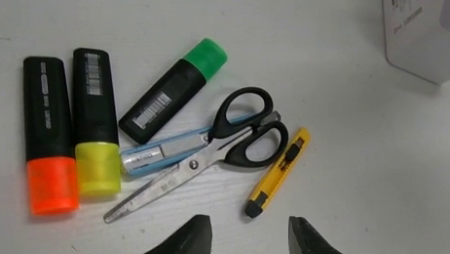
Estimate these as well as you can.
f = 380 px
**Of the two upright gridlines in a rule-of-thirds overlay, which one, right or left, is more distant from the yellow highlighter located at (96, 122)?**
right

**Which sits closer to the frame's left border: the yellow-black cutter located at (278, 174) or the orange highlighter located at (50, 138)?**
the orange highlighter

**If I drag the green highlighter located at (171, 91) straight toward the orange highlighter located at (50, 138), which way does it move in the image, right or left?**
left

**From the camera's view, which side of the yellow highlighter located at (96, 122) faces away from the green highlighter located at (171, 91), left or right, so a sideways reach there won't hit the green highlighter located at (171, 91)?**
left

